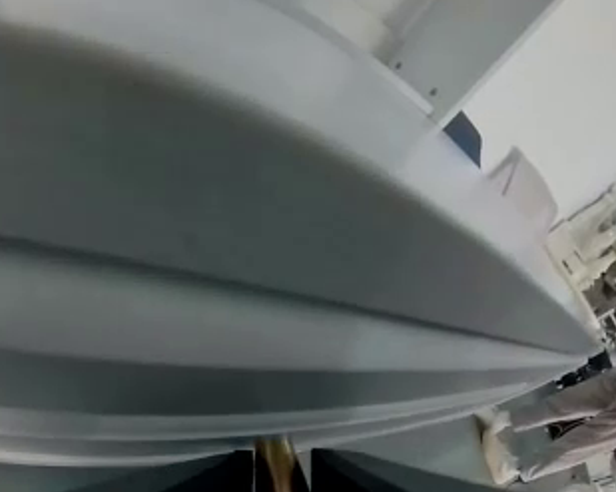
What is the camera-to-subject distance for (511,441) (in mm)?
1220

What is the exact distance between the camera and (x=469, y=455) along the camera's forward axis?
1.11 meters

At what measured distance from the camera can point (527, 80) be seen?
25.83 inches

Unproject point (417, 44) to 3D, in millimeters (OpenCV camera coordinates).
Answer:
(201, -375, 511)

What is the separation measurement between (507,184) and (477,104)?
0.28 m

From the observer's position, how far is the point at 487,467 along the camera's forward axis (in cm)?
114.9

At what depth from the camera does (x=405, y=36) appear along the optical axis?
540 millimetres

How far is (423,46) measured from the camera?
1.636 feet

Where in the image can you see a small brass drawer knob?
(278,473)

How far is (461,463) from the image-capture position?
1040mm

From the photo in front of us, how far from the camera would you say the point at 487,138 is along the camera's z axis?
0.78 metres

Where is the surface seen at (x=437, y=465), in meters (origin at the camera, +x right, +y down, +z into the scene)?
(0.527, 0.830, 0.934)
